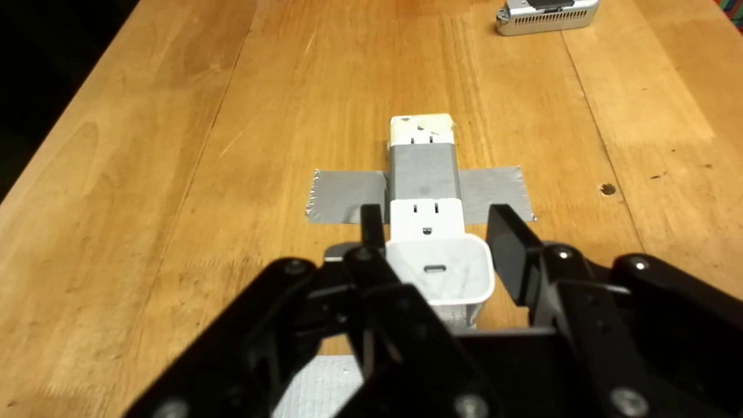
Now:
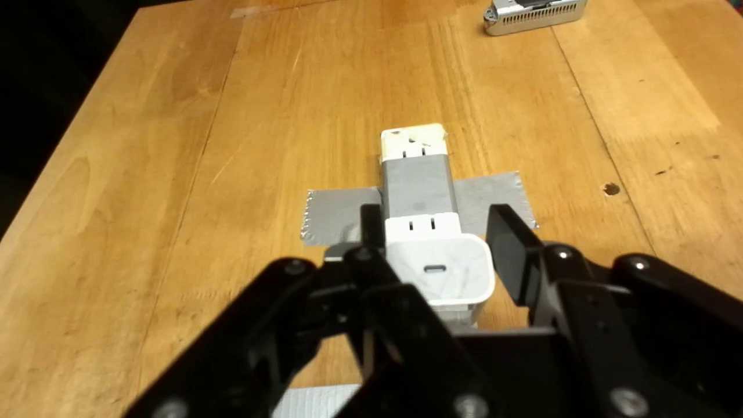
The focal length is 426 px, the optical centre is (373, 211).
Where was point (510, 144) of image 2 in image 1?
[514, 140]
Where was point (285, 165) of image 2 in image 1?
[294, 144]
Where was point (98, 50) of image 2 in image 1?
[110, 18]
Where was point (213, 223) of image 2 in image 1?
[219, 195]
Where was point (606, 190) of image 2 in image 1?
[602, 190]
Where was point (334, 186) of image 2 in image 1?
[341, 167]
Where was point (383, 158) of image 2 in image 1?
[391, 143]
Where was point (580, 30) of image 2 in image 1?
[588, 36]
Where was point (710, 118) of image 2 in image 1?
[706, 129]
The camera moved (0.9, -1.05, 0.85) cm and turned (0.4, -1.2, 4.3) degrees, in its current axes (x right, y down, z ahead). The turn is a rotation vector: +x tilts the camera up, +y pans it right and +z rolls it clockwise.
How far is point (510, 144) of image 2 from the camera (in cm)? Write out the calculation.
Match in image 1: (514, 140)
Lens distortion: small
With the camera's turn undone = (514, 140) rotated by (-0.4, 1.2, -4.3) degrees = (518, 132)
Disparity in y = 132 - 144 = -12 px
Pixels from centre = 132 - 211 = -79 px
Depth = (focal length * move down - pixels from centre * move ahead) / disparity = (426 * (-1.05) - (-79) * 0.85) / (-12) = (-447.3 - (-67.15)) / (-12) = -380.15 / (-12) = 31.7 cm
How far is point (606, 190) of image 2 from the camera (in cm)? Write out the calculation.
Match in image 1: (602, 190)
Lens distortion: small
With the camera's turn undone = (602, 190) rotated by (-0.4, 1.2, -4.3) degrees = (611, 175)
Disparity in y = 175 - 190 = -15 px
Pixels from centre = 175 - 211 = -36 px
Depth = (focal length * move down - pixels from centre * move ahead) / disparity = (426 * (-1.05) - (-36) * 0.85) / (-15) = (-447.3 - (-30.6)) / (-15) = -416.7 / (-15) = 27.8 cm
